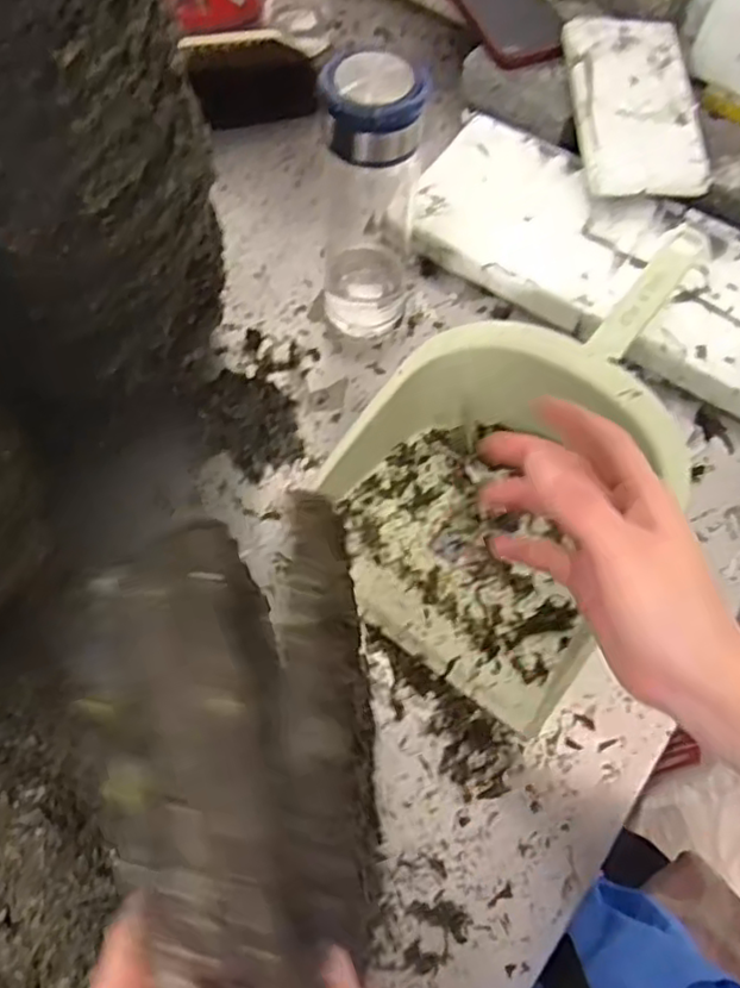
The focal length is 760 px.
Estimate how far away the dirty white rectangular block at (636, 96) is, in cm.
66.7
